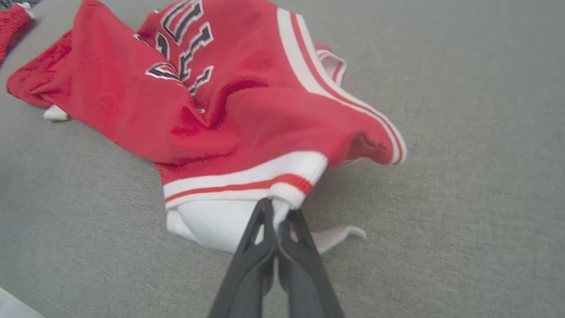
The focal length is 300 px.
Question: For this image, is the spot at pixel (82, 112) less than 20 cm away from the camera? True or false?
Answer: false

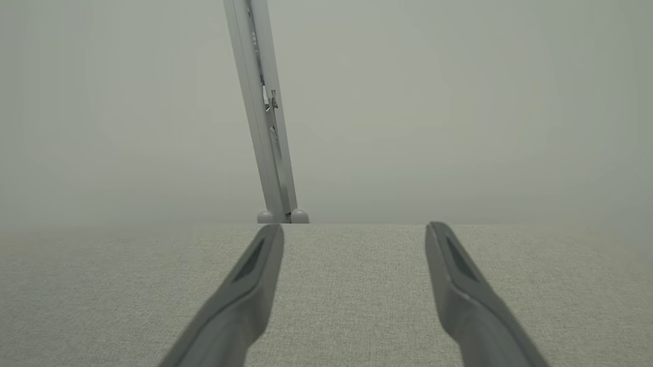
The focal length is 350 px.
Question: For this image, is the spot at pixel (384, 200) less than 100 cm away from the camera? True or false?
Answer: true

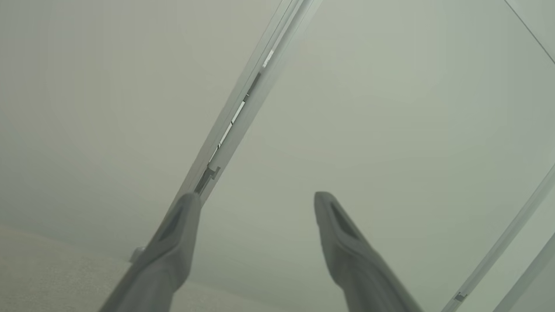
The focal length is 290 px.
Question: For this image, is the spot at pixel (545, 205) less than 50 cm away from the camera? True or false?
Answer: false

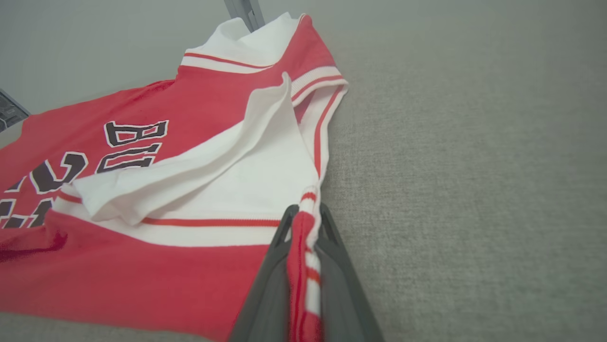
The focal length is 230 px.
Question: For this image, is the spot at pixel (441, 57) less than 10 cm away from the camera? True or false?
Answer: false

